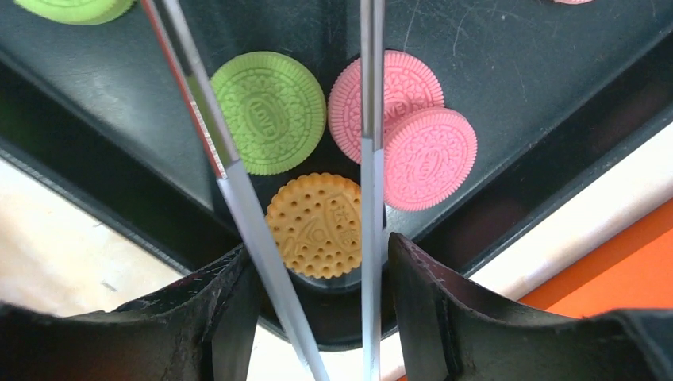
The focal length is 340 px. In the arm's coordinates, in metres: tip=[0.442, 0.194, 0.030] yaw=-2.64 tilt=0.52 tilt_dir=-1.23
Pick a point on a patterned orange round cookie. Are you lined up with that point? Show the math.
Patterned orange round cookie: pixel (314, 209)
Spot straight below the gripper: (327, 240)
Error right in the picture: about -0.006 m
Error up in the picture: about 0.016 m
Picture right, in the arm's axes = (cos(yaw), sin(yaw)) = (cos(-2.64), sin(-2.64)) = (-0.877, -0.481)
Picture up, in the arm's axes = (-sin(yaw), cos(yaw)) = (0.481, -0.877)
Move = error right * picture right + error up * picture up = -0.006 * (-0.877, -0.481) + 0.016 * (0.481, -0.877) = (0.013, -0.011) m
Target = tip + move = (0.442, 0.194) + (0.013, -0.011) = (0.455, 0.183) m
Length of the move = sqrt(0.013^2 + (-0.011)^2) = 0.017 m
Lined up (within 0.02 m)? 0.017 < 0.02, so yes
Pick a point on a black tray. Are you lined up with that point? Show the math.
Black tray: pixel (552, 71)
Spot straight below the gripper: (327, 240)
Error right in the picture: about 0.091 m
Error up in the picture: about 0.071 m
Picture right, in the arm's axes = (cos(yaw), sin(yaw)) = (cos(-2.64), sin(-2.64)) = (-0.877, -0.481)
Picture up, in the arm's axes = (-sin(yaw), cos(yaw)) = (0.481, -0.877)
Move = error right * picture right + error up * picture up = 0.091 * (-0.877, -0.481) + 0.071 * (0.481, -0.877) = (-0.046, -0.106) m
Target = tip + move = (0.442, 0.194) + (-0.046, -0.106) = (0.396, 0.088) m
Length of the move = sqrt((-0.046)^2 + (-0.106)^2) = 0.116 m
Lined up (within 0.02 m)? 0.116 >= 0.02, so no
